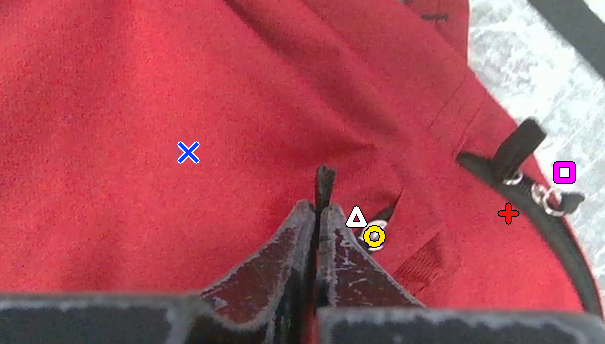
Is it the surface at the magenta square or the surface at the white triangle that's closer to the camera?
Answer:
the surface at the white triangle
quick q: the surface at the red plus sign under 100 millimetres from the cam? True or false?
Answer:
false
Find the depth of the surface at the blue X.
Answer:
roughly 191 millimetres
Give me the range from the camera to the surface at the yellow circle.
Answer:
roughly 197 millimetres
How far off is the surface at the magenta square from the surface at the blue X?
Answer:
roughly 260 millimetres
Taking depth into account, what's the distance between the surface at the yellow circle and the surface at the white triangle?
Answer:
roughly 11 millimetres
